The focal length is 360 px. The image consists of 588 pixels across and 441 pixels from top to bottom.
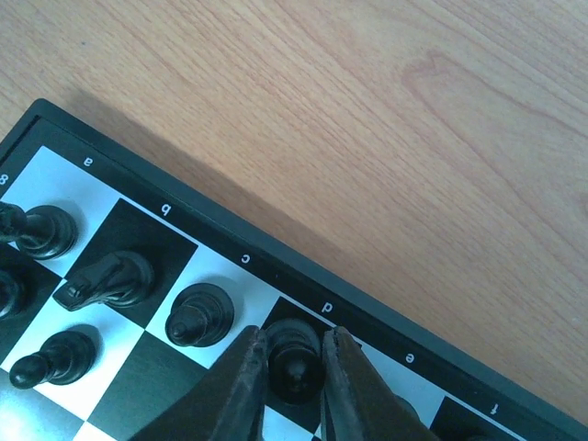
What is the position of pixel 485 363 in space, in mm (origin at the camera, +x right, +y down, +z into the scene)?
(73, 55, 136)

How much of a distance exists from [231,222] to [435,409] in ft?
0.296

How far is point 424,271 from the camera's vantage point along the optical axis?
0.140 meters

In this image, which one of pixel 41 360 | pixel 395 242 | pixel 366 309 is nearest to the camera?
pixel 41 360

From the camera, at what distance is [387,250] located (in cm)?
14.0

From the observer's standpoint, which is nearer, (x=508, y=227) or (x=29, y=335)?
(x=29, y=335)

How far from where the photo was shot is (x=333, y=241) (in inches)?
5.50

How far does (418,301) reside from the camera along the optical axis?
0.138m

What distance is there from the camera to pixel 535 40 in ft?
0.523

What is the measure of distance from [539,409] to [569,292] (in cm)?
5.0

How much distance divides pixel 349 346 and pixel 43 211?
102mm

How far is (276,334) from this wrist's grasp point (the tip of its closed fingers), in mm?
12

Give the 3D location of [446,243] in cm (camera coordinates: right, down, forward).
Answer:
(6.0, 1.0, 14.2)

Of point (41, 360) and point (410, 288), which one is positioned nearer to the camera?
point (41, 360)

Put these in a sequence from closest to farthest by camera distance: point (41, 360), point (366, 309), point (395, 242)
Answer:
1. point (41, 360)
2. point (366, 309)
3. point (395, 242)

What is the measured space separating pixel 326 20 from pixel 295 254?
104mm

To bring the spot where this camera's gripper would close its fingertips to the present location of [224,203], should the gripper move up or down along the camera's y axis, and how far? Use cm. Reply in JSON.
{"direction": "up", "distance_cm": 3.8}

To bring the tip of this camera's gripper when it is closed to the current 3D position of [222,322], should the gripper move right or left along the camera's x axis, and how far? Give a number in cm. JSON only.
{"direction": "left", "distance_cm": 2.3}

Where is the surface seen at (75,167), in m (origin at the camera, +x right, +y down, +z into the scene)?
(-0.074, -0.017, 0.121)

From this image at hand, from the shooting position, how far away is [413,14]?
15.8cm

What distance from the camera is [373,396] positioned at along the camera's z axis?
0.190 ft

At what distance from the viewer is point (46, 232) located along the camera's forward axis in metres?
0.106

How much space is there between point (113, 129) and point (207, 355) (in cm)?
9.4

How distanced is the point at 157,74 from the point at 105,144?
0.136 feet

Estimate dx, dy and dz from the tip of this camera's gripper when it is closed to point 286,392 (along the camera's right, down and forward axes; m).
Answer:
(-0.003, 0.009, -0.010)

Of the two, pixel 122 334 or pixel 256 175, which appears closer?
pixel 122 334

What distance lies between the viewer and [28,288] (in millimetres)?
114
